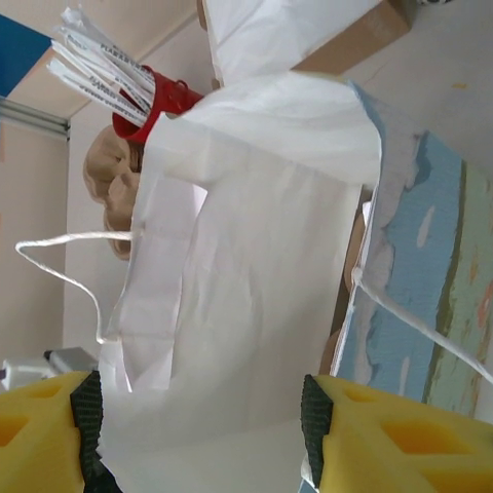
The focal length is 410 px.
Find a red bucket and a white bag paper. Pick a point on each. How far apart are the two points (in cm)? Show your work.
Red bucket: pixel (174, 98), depth ≈ 50.3 cm
White bag paper: pixel (220, 326), depth ≈ 28.2 cm
Offset across the image ≈ 24.5 cm
Depth offset = 50.3 − 28.2 = 22.1 cm
Straight-line distance = √(offset across the image² + depth offset²) = √(24.5² + 22.1²) = 33.0 cm
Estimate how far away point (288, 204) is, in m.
0.30
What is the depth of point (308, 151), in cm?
26.5
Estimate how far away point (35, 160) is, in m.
0.95
